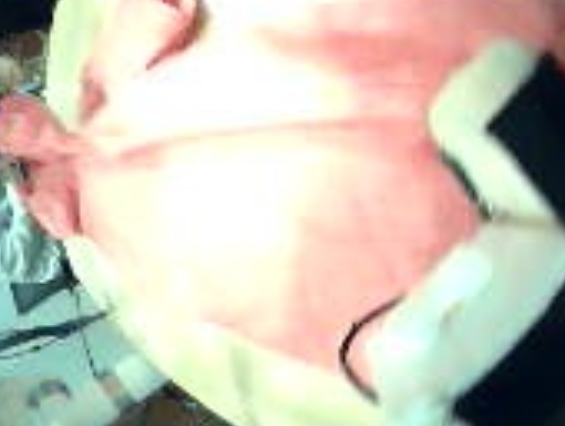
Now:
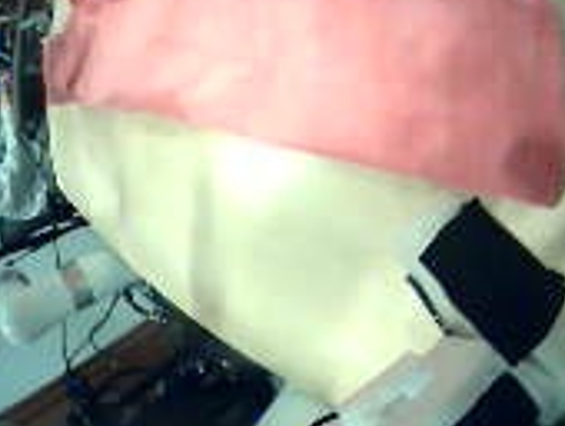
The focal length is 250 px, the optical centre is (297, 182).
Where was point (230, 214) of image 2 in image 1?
[281, 389]
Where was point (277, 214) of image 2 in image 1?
[329, 400]
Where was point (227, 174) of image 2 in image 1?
[277, 365]
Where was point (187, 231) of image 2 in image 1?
[234, 384]
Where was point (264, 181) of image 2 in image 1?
[316, 380]
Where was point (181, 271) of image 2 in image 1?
[228, 402]
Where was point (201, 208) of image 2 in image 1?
[249, 376]
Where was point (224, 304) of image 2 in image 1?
out of view
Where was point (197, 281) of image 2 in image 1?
[246, 413]
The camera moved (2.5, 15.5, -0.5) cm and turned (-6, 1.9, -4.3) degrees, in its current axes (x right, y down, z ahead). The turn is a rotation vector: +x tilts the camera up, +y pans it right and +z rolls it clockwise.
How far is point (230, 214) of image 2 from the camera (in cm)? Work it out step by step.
In image 1: (281, 389)
Lens distortion: too large to triangulate
Depth by eye ≈ 23.2 cm
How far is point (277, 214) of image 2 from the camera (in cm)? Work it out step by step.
In image 1: (329, 400)
Lens distortion: too large to triangulate
Depth by eye ≈ 20.7 cm
